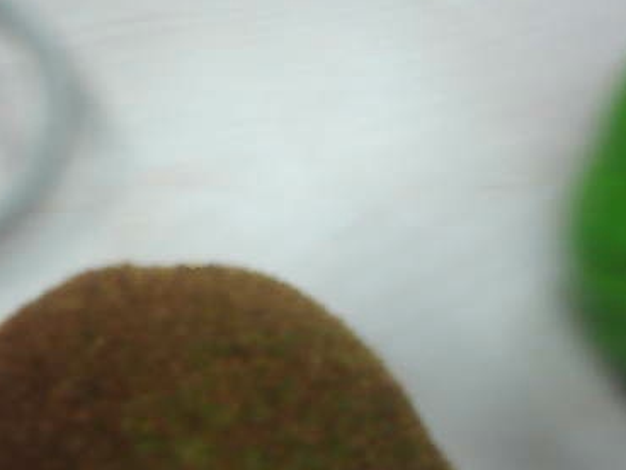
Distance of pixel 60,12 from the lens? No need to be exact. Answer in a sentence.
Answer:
The estimated depth of pixel 60,12 from the camera is 20 cm.
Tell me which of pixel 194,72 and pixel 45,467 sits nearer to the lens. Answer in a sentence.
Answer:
Between pixel 194,72 and pixel 45,467, the one closer to the camera is pixel 45,467.
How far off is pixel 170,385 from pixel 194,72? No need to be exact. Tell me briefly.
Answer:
Straight-line distance, pixel 194,72 to pixel 170,385: 13 cm.
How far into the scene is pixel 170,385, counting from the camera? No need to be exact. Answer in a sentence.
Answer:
Pixel 170,385 is at a depth of 7 cm.
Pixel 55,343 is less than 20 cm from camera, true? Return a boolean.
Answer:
true
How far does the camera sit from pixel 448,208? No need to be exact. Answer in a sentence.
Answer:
Relative to the camera, pixel 448,208 sits at a depth of 17 cm.
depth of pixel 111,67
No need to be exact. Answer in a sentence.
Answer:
From where the picture was taken, pixel 111,67 is about 19 cm away.
